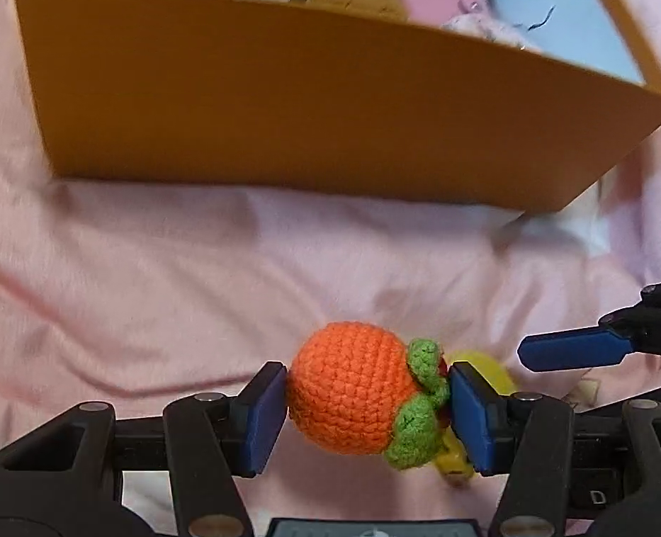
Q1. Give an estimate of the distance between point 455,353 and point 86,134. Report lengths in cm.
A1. around 19.1 cm

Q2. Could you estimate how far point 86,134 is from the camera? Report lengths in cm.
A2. around 19.8 cm

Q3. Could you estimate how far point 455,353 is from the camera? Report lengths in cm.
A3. around 24.1 cm

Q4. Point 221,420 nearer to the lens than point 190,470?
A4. no

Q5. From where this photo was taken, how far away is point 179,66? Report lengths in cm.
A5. around 17.2 cm

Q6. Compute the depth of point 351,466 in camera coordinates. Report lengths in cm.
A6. around 20.3 cm

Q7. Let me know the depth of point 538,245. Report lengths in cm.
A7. around 28.8 cm

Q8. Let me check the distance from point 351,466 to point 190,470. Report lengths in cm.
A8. around 13.8 cm

